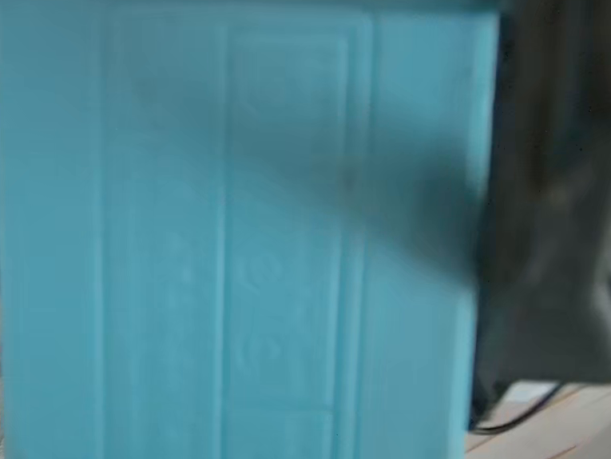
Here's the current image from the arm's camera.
**Question:** What's the distance to the spot at <117, 153> from the camera position?
**Answer:** Approximately 2 in.

**Question:** Give me the range from the camera to the spot at <122, 440>.
**Answer:** The camera is 2 in from the spot at <122, 440>.

**Question:** depth from camera for the spot at <172, 323>
**Answer:** It's roughly 2 in from the lens.

**Question:** please estimate depth for the spot at <224, 50>
**Answer:** 2 in.

**Question:** the camera and the spot at <189, 349> more than 4 in apart?
**Answer:** no

**Question:** From the camera, how far is the spot at <423, 8>?
**Answer:** Roughly 2 in from the viewpoint.

**Question:** I need to know if the spot at <340, 369> is closer than 5.1 in to the camera.
**Answer:** yes

